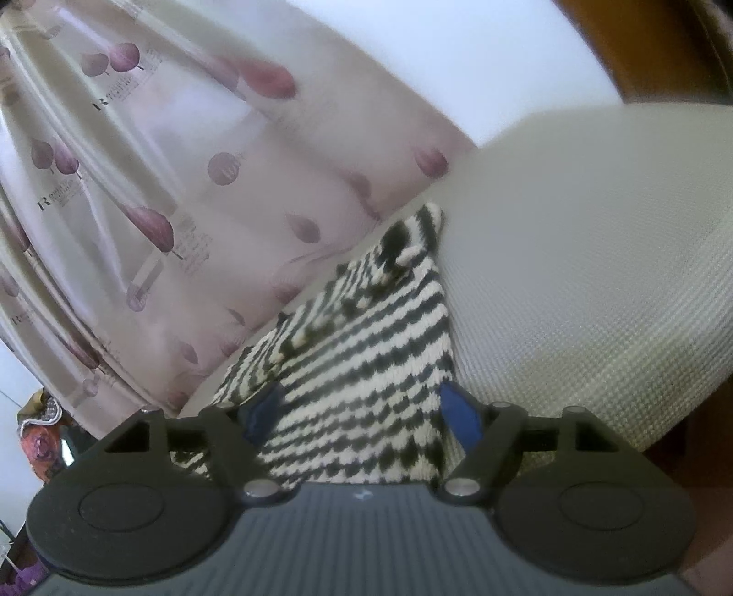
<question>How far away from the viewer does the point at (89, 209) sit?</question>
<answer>roughly 73.0 cm</answer>
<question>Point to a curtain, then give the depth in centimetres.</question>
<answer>(183, 206), 70.3 cm</answer>
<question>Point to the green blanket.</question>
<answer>not visible</answer>
